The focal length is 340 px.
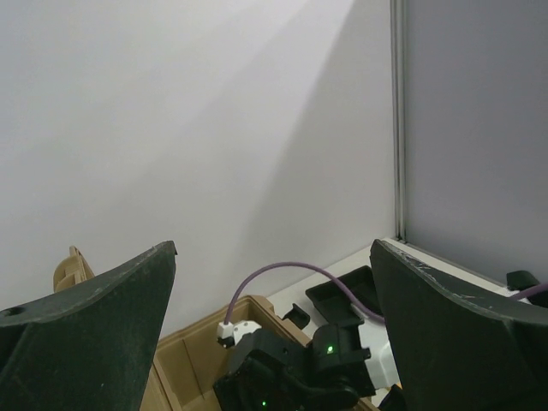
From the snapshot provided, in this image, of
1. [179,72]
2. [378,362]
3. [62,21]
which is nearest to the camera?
[378,362]

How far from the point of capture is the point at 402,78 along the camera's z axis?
1002 mm

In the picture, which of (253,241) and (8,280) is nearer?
(8,280)

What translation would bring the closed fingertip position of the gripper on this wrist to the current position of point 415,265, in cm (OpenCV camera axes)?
(4.7, 0.1, -4.2)

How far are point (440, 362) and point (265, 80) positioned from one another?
0.792m

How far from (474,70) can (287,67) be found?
0.468 meters

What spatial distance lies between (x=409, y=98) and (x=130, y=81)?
78.5 centimetres

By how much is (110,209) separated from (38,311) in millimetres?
687

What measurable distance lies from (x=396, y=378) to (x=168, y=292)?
32.4cm

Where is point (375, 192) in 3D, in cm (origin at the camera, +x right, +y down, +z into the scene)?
(32.5, -5.3, 110.3)

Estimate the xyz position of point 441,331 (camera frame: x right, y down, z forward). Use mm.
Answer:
(42, 31, 84)

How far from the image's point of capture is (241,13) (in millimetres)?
724

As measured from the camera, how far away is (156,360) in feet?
1.941

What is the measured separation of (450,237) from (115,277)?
44.17 inches

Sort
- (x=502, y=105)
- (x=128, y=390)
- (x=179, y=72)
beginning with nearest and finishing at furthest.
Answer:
(x=128, y=390), (x=179, y=72), (x=502, y=105)

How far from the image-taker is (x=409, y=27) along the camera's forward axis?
0.937 meters

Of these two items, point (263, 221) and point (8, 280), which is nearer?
point (8, 280)

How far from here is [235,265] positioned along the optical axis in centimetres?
89.6

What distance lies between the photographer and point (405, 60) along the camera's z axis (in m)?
0.982

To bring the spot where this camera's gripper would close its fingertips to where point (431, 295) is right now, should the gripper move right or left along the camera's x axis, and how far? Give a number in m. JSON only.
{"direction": "right", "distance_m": 0.043}

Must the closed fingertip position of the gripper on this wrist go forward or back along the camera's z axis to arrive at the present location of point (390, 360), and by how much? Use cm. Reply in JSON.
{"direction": "forward", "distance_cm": 21.0}

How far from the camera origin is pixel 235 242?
0.877 m

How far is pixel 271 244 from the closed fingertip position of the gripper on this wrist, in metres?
0.795

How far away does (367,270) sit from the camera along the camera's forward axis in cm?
95.9

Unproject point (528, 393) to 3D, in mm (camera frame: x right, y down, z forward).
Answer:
(45, 33, 59)

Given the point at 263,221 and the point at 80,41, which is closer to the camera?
the point at 80,41

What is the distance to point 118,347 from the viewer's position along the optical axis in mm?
97
